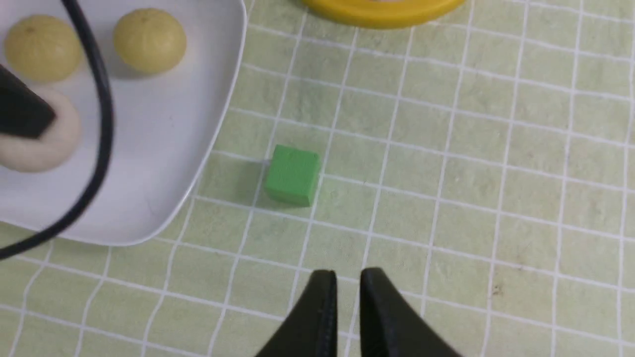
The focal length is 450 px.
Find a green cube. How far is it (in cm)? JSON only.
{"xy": [293, 174], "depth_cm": 33.0}
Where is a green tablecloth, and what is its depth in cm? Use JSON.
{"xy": [446, 189], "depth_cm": 36.2}
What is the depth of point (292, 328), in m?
0.09
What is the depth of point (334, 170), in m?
0.37
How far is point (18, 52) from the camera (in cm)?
35.8
